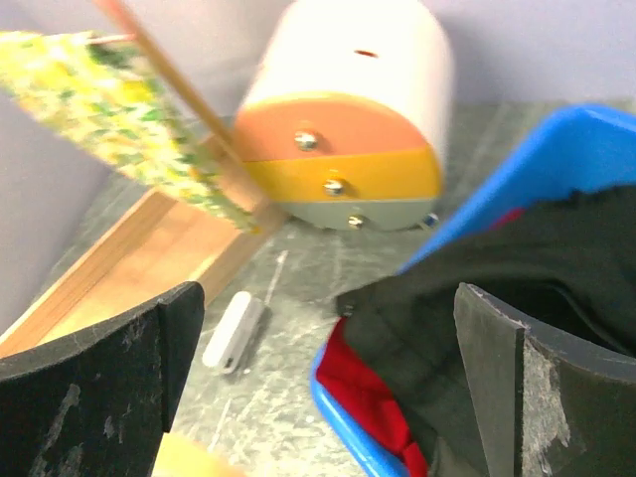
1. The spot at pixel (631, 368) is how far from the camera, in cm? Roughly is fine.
7 cm
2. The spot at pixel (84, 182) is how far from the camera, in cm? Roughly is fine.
92 cm
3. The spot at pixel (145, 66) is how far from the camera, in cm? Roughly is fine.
36 cm
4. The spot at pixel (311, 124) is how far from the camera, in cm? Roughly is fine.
41 cm
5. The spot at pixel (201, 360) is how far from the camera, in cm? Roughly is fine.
61 cm
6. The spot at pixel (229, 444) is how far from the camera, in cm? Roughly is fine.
53 cm
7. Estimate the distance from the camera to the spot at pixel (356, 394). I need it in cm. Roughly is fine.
36 cm
